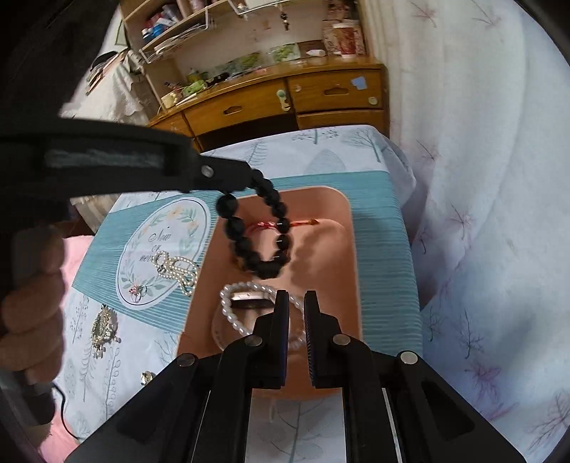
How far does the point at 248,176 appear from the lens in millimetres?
131

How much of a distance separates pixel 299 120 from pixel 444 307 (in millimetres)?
795

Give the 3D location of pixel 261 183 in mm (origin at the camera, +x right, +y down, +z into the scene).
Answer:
(-23, -44, 150)

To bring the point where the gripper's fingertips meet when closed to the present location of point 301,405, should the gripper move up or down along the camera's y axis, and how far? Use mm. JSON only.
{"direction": "down", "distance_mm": 87}

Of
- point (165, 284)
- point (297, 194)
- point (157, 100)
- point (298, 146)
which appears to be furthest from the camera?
point (157, 100)

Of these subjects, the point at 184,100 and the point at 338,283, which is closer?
the point at 338,283

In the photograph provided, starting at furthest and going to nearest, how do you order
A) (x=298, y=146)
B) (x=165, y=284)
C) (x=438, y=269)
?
1. (x=438, y=269)
2. (x=298, y=146)
3. (x=165, y=284)

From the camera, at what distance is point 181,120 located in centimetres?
80.6

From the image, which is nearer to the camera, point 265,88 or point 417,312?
point 417,312

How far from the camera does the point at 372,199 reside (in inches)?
9.42

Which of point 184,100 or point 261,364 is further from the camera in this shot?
point 184,100

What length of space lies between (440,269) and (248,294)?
44.3 cm

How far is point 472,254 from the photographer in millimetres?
205

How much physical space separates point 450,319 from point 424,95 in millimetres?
444

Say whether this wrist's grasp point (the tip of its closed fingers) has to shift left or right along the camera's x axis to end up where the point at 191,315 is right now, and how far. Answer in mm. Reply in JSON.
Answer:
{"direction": "left", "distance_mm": 82}

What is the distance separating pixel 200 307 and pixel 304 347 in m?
0.092

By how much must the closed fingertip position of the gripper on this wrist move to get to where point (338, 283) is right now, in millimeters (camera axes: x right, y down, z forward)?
(39, -2, 58)

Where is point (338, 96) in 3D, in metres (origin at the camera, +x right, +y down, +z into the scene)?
(0.161, -0.539, 0.651)

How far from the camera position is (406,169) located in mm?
408

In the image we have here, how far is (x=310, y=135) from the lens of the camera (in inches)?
14.50

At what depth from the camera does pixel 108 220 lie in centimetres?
41.9

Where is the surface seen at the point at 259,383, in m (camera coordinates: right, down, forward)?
(-0.012, 0.050, 0.066)

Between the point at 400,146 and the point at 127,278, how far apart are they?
2.191 feet

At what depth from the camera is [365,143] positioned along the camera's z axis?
31.4 centimetres

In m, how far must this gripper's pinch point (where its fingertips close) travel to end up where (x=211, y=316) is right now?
0.091

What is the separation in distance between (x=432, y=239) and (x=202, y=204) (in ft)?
1.498

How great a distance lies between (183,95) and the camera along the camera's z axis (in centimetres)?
92.1
